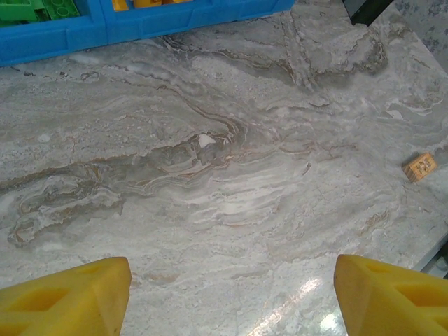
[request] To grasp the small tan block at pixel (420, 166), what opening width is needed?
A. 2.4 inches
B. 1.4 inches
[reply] B
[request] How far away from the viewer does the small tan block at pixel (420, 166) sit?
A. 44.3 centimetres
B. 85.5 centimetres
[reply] A
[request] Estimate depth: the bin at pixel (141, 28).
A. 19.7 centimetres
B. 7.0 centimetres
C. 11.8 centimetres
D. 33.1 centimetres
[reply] D
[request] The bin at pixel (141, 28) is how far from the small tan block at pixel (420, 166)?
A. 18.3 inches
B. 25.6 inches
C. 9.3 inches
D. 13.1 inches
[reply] A
